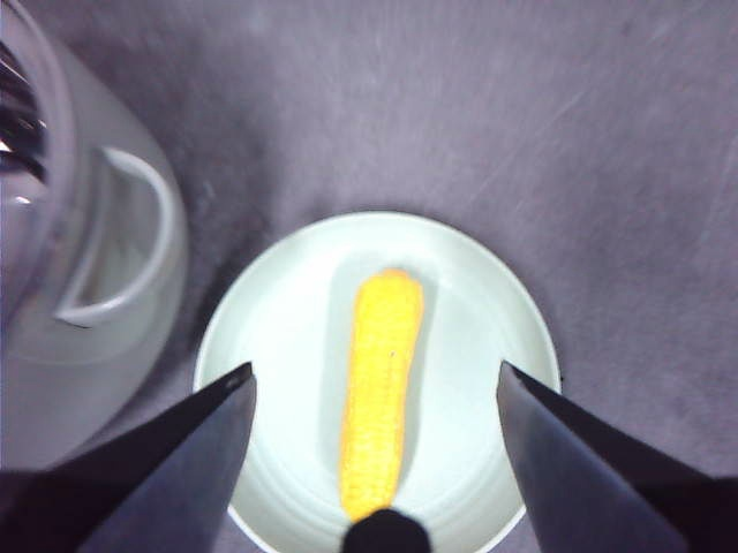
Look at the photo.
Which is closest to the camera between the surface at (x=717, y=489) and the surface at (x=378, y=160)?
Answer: surface at (x=717, y=489)
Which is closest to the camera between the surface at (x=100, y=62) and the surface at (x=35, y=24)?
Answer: surface at (x=35, y=24)
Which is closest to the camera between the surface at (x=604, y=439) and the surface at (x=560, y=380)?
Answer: surface at (x=604, y=439)
